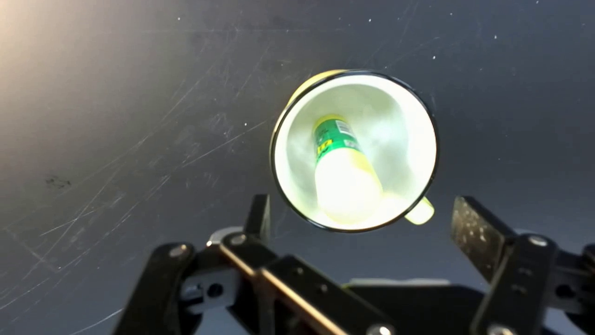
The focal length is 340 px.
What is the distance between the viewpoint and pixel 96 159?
0.28 m

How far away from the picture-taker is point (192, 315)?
0.11 meters

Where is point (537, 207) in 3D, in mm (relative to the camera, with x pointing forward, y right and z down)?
(303, 211, 33)

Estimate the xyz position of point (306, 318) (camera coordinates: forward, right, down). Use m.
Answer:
(0.079, 0.002, 0.035)

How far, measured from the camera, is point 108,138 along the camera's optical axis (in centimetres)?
27.8

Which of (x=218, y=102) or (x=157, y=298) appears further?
(x=218, y=102)

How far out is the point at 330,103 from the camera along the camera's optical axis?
245 millimetres

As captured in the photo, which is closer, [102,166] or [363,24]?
[363,24]

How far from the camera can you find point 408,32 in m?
0.25

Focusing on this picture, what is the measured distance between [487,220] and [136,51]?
253mm

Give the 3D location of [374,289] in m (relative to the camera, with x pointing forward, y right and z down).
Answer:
(0.096, 0.021, 0.034)

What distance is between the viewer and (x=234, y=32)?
25.0cm

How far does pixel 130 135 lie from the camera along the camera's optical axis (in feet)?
0.91

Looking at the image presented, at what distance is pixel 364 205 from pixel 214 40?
6.72 inches

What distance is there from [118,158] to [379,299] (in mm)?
262

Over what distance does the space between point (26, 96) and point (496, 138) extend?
14.79 inches

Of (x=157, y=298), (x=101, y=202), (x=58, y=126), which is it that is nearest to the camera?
(x=157, y=298)

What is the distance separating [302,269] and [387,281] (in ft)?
0.86

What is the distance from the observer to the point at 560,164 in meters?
0.29

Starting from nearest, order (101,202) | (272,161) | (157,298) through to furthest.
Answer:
(157,298) < (272,161) < (101,202)

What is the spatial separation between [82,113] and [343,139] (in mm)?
212

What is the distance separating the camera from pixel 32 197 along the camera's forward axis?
0.29 metres

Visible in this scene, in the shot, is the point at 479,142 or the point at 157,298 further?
the point at 479,142
